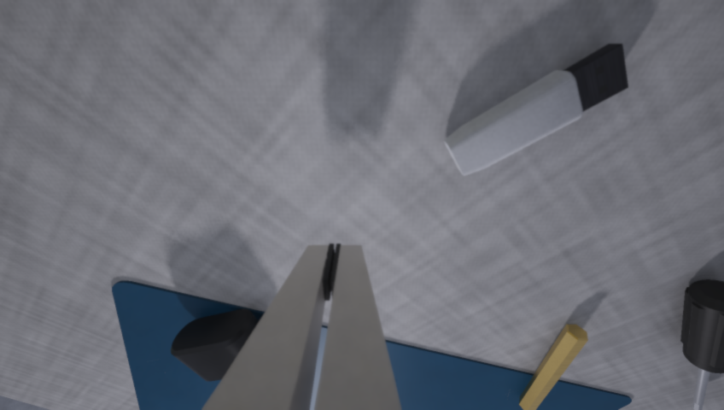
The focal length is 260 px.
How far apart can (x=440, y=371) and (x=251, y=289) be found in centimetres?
12.0

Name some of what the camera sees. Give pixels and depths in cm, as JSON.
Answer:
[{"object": "screwdriver", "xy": [703, 332], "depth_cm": 11.2}, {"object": "USB stick", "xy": [539, 109], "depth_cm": 6.9}, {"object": "plug", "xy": [213, 342], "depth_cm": 11.2}]

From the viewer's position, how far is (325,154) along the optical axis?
3.37 inches

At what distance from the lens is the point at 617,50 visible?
63 mm

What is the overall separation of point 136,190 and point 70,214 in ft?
0.11

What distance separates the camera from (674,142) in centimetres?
8.1

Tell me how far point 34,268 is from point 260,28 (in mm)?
152

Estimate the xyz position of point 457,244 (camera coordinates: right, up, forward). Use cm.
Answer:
(3.9, -1.6, 10.4)

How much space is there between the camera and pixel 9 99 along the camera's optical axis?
0.08m

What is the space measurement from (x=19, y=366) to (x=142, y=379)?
7.7cm

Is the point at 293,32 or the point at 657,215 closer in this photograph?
the point at 293,32

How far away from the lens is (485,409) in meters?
0.18

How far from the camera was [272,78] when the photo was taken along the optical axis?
74mm

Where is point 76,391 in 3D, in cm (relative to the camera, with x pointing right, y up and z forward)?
(-20.0, -13.1, 18.1)

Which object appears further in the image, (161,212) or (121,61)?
(161,212)

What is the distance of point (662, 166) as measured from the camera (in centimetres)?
8.5

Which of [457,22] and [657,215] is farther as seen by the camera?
[657,215]

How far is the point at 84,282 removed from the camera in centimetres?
12.1
